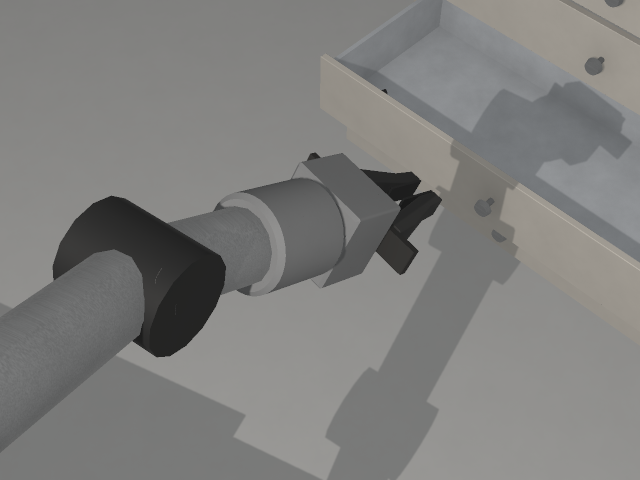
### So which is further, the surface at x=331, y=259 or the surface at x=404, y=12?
the surface at x=404, y=12

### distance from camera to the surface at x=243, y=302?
about 1.84 m

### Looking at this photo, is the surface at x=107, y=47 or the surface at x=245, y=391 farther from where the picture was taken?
the surface at x=107, y=47

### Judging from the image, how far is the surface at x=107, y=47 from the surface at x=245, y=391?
about 0.93 m

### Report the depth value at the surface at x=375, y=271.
about 1.89 m

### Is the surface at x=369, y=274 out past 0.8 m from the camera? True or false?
true

